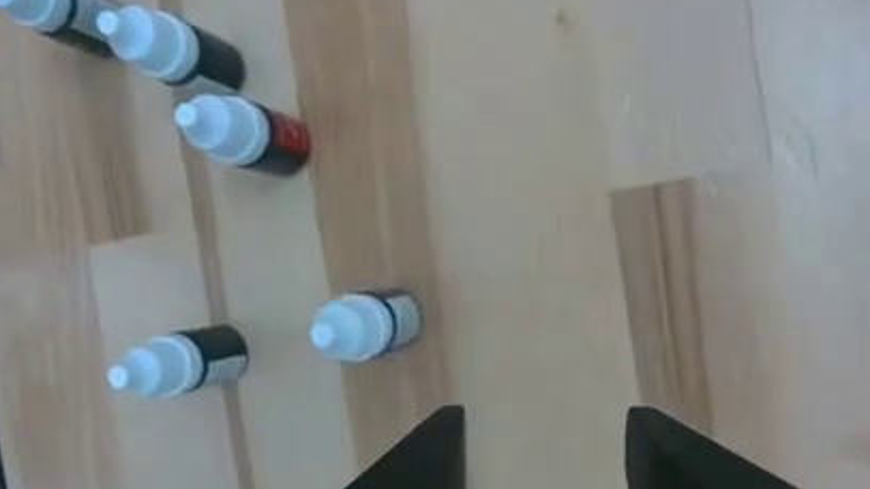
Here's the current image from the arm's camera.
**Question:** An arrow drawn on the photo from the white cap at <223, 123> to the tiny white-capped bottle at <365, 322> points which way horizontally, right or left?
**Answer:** Right

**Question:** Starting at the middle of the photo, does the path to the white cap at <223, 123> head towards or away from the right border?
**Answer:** Away from

